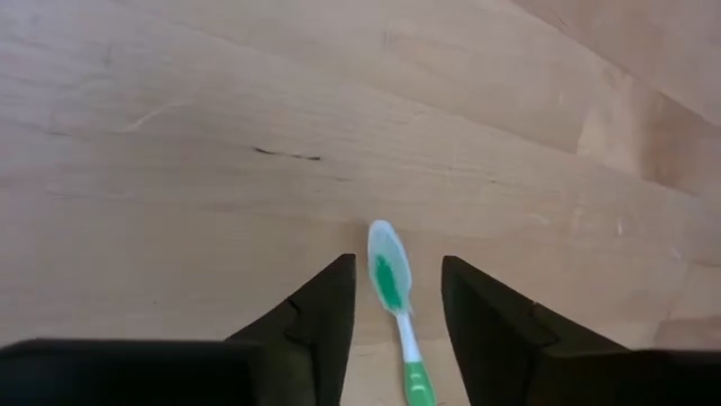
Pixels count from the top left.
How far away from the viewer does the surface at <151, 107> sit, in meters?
About 0.090 meters.
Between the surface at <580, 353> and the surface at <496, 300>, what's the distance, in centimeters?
About 2.5 centimeters.
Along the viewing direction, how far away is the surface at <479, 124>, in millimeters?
About 143 millimeters.
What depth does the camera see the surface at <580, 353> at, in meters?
About 0.050 meters.
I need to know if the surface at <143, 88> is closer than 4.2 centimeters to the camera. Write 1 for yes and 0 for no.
0
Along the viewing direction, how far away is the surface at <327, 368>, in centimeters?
About 6.7 centimeters.
